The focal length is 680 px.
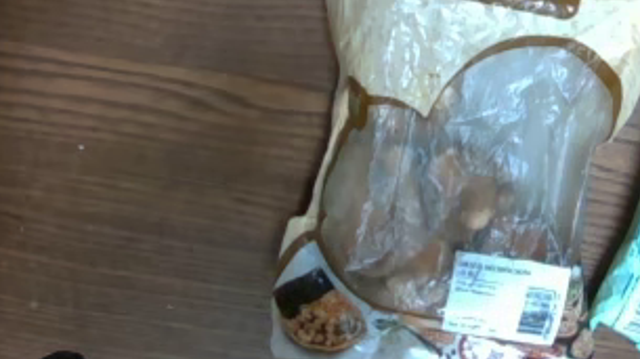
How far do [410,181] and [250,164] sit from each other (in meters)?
0.079

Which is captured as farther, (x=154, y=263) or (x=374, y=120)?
(x=154, y=263)

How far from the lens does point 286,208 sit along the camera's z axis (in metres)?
0.326

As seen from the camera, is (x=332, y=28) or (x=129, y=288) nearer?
(x=332, y=28)

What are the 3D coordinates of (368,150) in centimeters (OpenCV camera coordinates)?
(2.1, -1.2, 28.4)

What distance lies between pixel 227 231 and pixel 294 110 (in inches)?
2.58

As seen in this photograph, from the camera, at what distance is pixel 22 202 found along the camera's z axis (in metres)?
0.341

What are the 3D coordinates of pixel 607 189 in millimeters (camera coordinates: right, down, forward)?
(135, 5, 304)

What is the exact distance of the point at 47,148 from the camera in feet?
1.101

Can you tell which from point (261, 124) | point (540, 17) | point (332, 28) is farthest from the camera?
point (261, 124)

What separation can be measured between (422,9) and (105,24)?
0.146 metres

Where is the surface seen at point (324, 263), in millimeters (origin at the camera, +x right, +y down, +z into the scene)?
(3, 36, 302)

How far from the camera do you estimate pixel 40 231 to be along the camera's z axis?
1.124ft

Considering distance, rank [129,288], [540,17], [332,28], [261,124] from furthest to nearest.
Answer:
[129,288] > [261,124] > [332,28] > [540,17]

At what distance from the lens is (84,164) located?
13.18 inches

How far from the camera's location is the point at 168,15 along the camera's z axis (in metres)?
0.319

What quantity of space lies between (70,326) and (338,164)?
0.516 feet

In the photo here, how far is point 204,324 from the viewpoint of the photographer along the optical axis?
340mm

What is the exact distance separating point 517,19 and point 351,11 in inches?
2.69

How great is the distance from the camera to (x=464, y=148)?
11.04 inches

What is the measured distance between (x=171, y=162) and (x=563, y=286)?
0.185 m

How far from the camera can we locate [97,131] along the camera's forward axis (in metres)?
0.331
